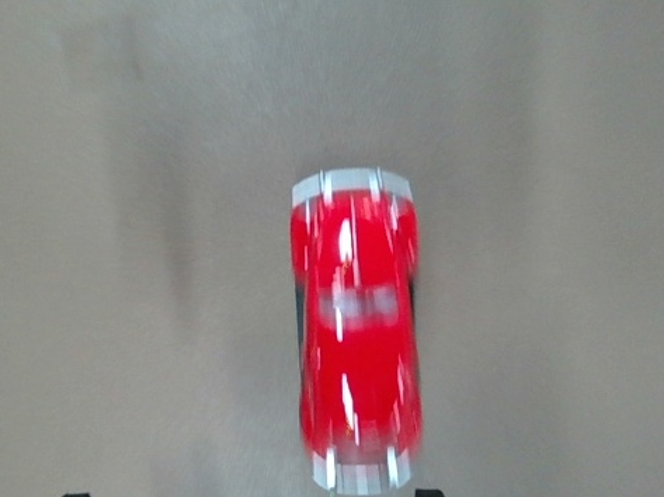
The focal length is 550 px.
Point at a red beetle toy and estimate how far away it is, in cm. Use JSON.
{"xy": [355, 330], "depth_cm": 16.6}
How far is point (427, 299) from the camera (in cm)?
21.2
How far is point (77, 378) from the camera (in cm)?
22.6
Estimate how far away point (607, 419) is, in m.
0.215
